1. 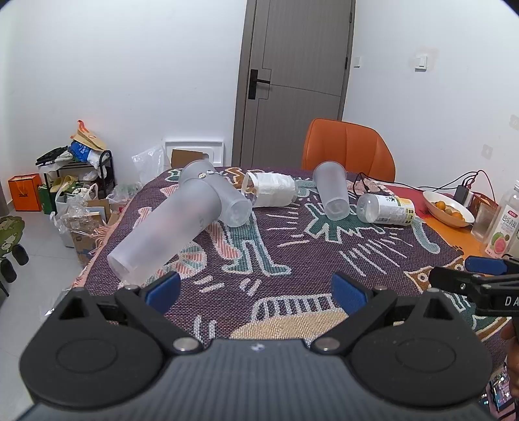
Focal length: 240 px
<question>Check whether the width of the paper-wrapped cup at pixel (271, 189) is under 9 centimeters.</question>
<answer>yes</answer>
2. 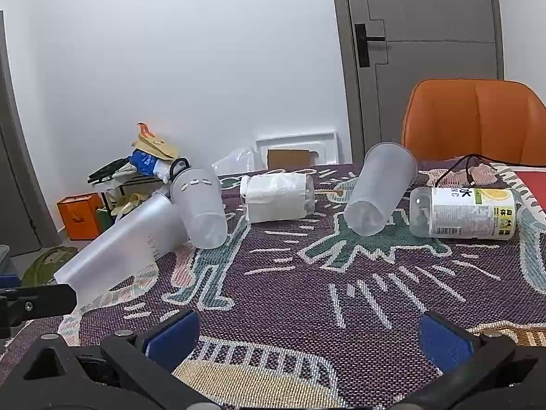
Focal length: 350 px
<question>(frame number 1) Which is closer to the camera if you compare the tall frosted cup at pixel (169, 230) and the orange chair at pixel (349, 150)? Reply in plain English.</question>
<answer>Going with the tall frosted cup.</answer>
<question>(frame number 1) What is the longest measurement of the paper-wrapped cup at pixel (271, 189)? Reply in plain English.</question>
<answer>Around 11.2 centimeters long.</answer>
